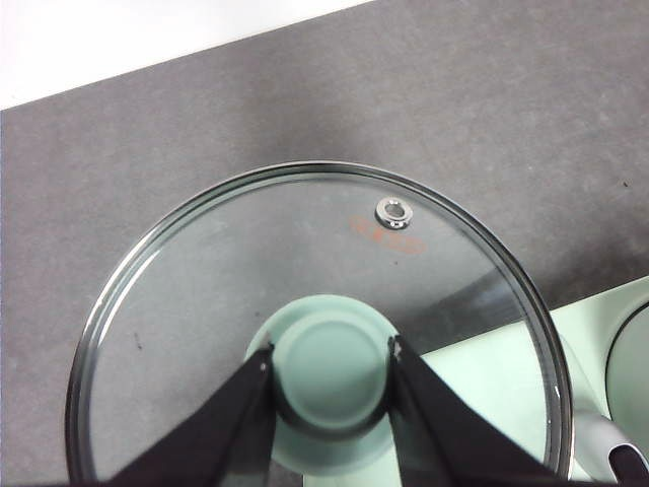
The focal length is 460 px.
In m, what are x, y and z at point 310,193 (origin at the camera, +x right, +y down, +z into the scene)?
(-0.008, -0.018, 0.167)

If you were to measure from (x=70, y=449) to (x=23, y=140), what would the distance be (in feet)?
1.41

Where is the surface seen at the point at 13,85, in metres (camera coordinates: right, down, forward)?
(-0.310, -0.154, 0.448)

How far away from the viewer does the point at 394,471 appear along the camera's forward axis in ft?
0.48

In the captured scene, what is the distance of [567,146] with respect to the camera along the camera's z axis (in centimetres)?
43.9

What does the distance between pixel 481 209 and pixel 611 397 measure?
0.18 metres

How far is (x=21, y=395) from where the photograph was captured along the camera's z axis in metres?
0.38

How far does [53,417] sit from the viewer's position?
36.9 centimetres

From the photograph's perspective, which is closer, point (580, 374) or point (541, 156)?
point (580, 374)

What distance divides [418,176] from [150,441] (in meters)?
0.34

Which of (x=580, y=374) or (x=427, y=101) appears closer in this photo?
(x=580, y=374)

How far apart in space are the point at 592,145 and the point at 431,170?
6.08 inches

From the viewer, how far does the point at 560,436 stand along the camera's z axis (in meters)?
0.14

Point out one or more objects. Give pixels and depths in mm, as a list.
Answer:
- knob (331, 359): 106 mm

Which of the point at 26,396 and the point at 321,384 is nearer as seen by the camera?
the point at 321,384

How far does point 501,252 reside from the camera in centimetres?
16.3

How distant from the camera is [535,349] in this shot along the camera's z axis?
0.496 feet

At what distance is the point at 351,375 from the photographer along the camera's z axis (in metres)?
0.10
